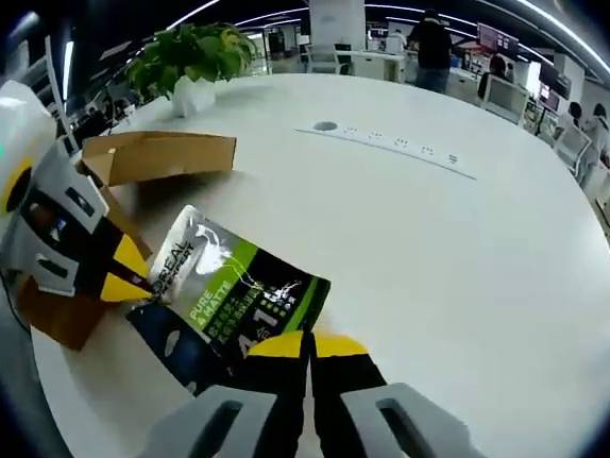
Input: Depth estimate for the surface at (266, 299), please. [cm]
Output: 14.6
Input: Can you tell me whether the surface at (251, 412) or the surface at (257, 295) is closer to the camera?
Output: surface at (251, 412)
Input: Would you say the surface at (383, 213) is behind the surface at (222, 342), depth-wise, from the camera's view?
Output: Yes
